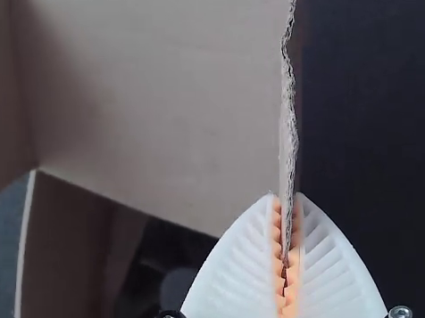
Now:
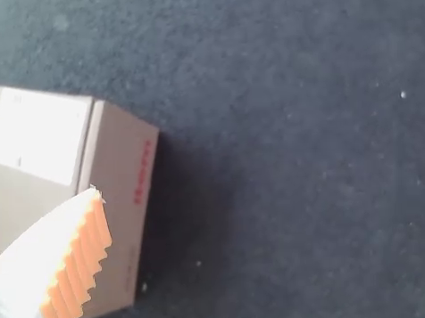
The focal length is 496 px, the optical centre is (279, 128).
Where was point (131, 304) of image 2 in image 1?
out of view
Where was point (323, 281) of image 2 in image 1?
out of view
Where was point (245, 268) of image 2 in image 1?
out of view
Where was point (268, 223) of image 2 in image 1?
out of view
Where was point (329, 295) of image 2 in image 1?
out of view
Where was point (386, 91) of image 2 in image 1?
out of view
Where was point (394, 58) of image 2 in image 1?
out of view
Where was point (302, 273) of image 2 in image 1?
out of view
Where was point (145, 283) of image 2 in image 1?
out of view
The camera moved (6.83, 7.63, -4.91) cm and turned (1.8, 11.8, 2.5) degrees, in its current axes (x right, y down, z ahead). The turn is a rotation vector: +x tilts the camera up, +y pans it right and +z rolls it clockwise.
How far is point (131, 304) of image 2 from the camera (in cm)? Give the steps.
Same point in image 1: out of view, so can't triangulate
Depth ≈ 30.7 cm
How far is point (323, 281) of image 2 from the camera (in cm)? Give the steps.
Same point in image 1: out of view, so can't triangulate
Depth ≈ 29.9 cm
